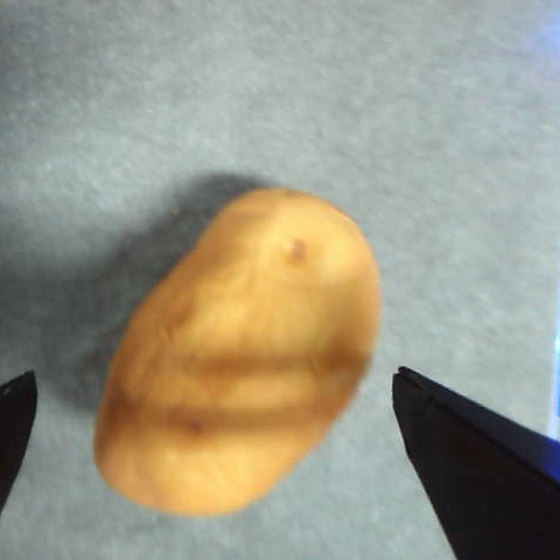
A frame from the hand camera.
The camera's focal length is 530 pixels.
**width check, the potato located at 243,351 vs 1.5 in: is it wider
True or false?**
true

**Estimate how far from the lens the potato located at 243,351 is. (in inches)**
4.8

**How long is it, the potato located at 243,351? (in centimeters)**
9.3

